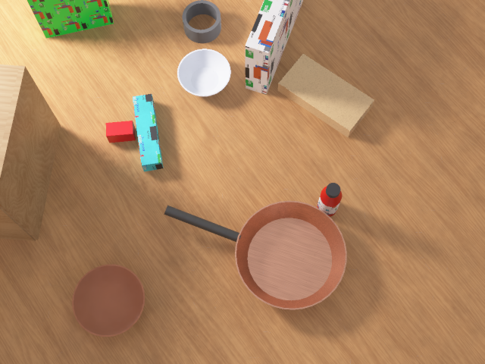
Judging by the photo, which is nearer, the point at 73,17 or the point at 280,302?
the point at 280,302

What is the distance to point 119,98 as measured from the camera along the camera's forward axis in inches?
65.50

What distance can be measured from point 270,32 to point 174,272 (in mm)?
564

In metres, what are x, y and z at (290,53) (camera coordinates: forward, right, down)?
(1.704, 0.119, -0.316)

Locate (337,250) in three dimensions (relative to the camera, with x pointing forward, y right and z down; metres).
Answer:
(1.506, 0.207, 0.149)

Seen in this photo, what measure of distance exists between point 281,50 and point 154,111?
33.7 centimetres

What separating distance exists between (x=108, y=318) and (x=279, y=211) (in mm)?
436

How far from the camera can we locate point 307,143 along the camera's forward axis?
162.0cm

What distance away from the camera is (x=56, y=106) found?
1.66 metres

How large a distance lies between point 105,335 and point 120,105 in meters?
0.55

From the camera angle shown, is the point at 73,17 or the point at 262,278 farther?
the point at 73,17

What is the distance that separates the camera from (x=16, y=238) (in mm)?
1534

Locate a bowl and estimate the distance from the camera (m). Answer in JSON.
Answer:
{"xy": [204, 72], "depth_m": 1.683}

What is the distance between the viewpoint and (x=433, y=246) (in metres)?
1.53

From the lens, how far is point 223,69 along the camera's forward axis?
1.67 meters

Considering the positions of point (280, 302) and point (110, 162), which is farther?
point (110, 162)

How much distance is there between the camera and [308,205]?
1.52 metres

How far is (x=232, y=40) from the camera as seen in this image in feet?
5.63
